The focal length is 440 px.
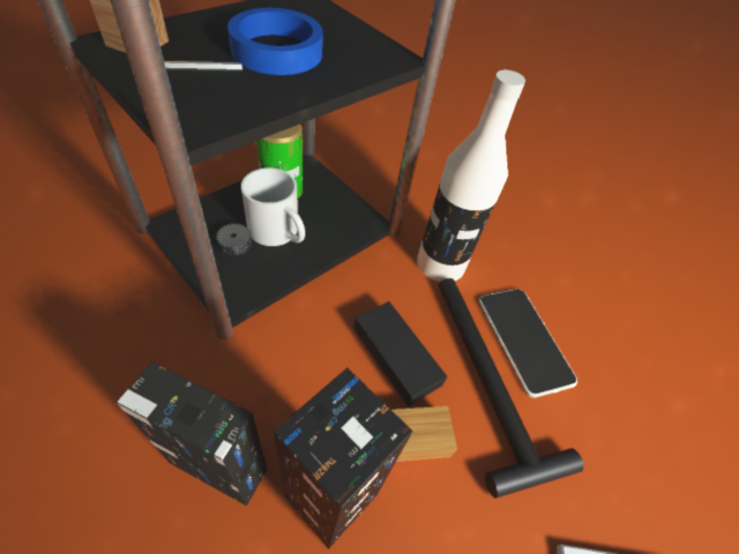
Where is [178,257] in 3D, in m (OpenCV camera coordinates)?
(-0.269, -0.027, 0.626)

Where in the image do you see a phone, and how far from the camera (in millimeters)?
(527, 343), 610 millimeters

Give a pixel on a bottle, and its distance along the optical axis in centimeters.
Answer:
(470, 186), 52.5 centimeters

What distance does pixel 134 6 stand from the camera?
0.263m

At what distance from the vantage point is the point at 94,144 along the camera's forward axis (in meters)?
0.770

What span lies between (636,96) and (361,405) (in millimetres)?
1153

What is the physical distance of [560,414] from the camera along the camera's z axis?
561 millimetres

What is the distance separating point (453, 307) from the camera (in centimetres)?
61.9

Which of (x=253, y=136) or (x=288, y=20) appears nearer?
(x=253, y=136)

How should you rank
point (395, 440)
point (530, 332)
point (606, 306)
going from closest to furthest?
point (395, 440), point (530, 332), point (606, 306)

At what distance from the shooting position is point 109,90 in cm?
41.7

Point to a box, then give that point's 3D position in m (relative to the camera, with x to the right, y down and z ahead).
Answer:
(338, 454), at (-0.021, 0.120, 0.300)

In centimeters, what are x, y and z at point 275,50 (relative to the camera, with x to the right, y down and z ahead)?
(-9.2, -22.1, 43.4)

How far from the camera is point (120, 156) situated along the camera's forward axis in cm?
56.0

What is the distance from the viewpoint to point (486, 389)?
0.555 metres

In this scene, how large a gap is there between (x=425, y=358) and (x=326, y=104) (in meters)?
0.317

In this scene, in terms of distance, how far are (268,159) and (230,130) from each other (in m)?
0.262

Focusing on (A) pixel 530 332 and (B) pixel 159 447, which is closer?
(B) pixel 159 447

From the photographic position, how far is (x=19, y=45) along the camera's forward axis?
0.931m

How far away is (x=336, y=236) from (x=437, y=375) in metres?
0.268
